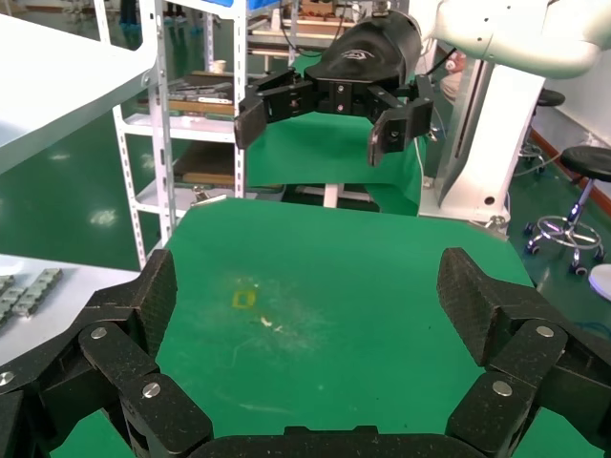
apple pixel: Not found
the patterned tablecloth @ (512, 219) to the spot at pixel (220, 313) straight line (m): No patterned tablecloth in this image
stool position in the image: (601, 167)
